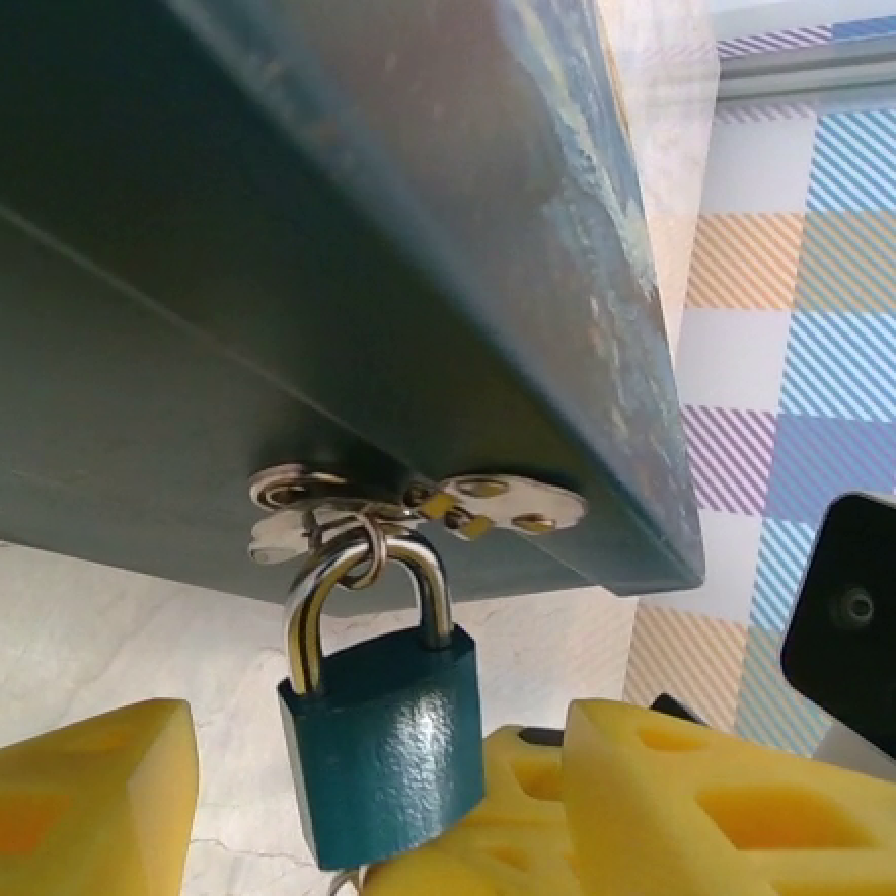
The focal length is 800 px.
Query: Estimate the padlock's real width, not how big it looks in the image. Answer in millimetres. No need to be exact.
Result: Maybe 25 mm.
